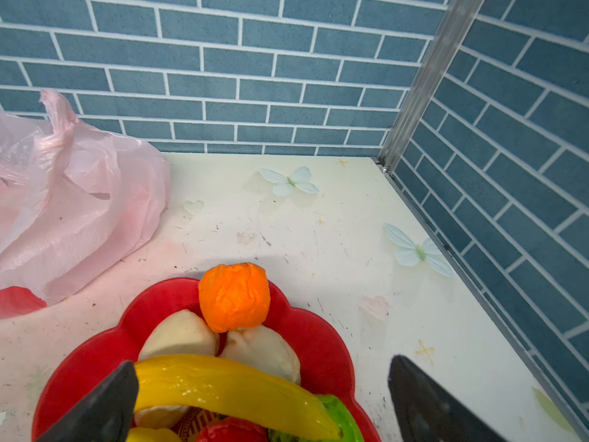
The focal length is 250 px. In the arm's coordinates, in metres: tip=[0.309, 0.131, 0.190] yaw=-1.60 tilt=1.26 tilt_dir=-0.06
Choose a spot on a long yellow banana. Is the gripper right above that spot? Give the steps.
Long yellow banana: pixel (215, 384)
Going straight down, the gripper lands at: (245, 423)
Offset right in the image ≈ -0.021 m
Offset up in the image ≈ 0.018 m
Image right, in the arm's axes = (cos(yaw), sin(yaw)) = (cos(-1.60), sin(-1.60)) = (-0.029, -1.000)
Image up, in the arm's axes = (-sin(yaw), cos(yaw)) = (1.000, -0.029)
Move = offset right × image right + offset up × image up = -0.021 × (-0.029, -1.000) + 0.018 × (1.000, -0.029) = (0.019, 0.020) m
New position = tip + move = (0.309, 0.131) + (0.019, 0.020) = (0.328, 0.151) m
Distance to move = √(0.019² + 0.020²) = 0.028 m
Lined up (within 0.02 m)? 0.028 ≥ 0.02, so no
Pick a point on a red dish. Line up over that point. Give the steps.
Red dish: pixel (310, 335)
Going straight down, the gripper lands at: (245, 423)
Offset right in the image ≈ 0.066 m
Offset up in the image ≈ 0.075 m
Image right, in the arm's axes = (cos(yaw), sin(yaw)) = (cos(-1.60), sin(-1.60)) = (-0.029, -1.000)
Image up, in the arm's axes = (-sin(yaw), cos(yaw)) = (1.000, -0.029)
Move = offset right × image right + offset up × image up = 0.066 × (-0.029, -1.000) + 0.075 × (1.000, -0.029) = (0.073, -0.068) m
New position = tip + move = (0.309, 0.131) + (0.073, -0.068) = (0.382, 0.063) m
Distance to move = √(0.073² + (-0.068)²) = 0.100 m
Already lined up (within 0.02 m)? 0.100 ≥ 0.02, so no
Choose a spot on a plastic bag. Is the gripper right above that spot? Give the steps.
Plastic bag: pixel (39, 193)
Going straight down, the gripper lands at: (245, 423)
Offset right in the image ≈ -0.166 m
Offset up in the image ≈ 0.125 m
Image right, in the arm's axes = (cos(yaw), sin(yaw)) = (cos(-1.60), sin(-1.60)) = (-0.029, -1.000)
Image up, in the arm's axes = (-sin(yaw), cos(yaw)) = (1.000, -0.029)
Move = offset right × image right + offset up × image up = -0.166 × (-0.029, -1.000) + 0.125 × (1.000, -0.029) = (0.130, 0.162) m
New position = tip + move = (0.309, 0.131) + (0.130, 0.162) = (0.439, 0.293) m
Distance to move = √(0.130² + 0.162²) = 0.208 m
Lined up (within 0.02 m)? 0.208 ≥ 0.02, so no
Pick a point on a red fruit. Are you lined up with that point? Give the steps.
Red fruit: pixel (13, 301)
Going straight down, the gripper lands at: (245, 423)
Offset right in the image ≈ -0.220 m
Offset up in the image ≈ 0.095 m
Image right, in the arm's axes = (cos(yaw), sin(yaw)) = (cos(-1.60), sin(-1.60)) = (-0.029, -1.000)
Image up, in the arm's axes = (-sin(yaw), cos(yaw)) = (1.000, -0.029)
Move = offset right × image right + offset up × image up = -0.220 × (-0.029, -1.000) + 0.095 × (1.000, -0.029) = (0.101, 0.217) m
New position = tip + move = (0.309, 0.131) + (0.101, 0.217) = (0.410, 0.348) m
Distance to move = √(0.101² + 0.217²) = 0.239 m
Lined up (within 0.02 m)? 0.239 ≥ 0.02, so no
